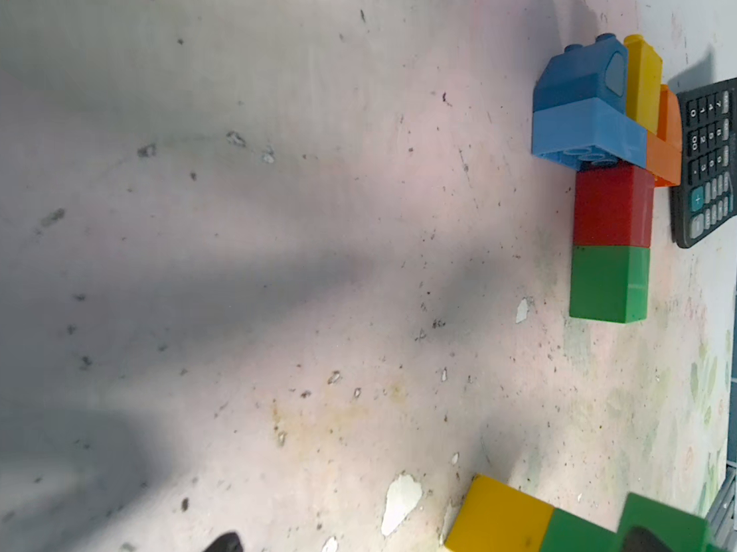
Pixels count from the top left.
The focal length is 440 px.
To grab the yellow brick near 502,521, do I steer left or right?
From what I can see, right.
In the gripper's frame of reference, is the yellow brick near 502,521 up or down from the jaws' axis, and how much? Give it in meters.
Move 0.072 meters down.
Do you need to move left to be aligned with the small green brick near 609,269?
nope
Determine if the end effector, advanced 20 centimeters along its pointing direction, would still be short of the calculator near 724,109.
yep
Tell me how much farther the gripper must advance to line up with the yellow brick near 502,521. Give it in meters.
Roughly 0.057 meters ahead of the tips.
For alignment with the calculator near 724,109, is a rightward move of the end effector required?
yep
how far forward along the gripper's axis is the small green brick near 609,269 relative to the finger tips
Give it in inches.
The small green brick near 609,269: 6.0 inches.
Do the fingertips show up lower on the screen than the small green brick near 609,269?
Yep.
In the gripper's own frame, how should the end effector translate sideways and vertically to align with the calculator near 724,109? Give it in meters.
It's 0.254 meters right and 0.040 meters up in the gripper's frame.
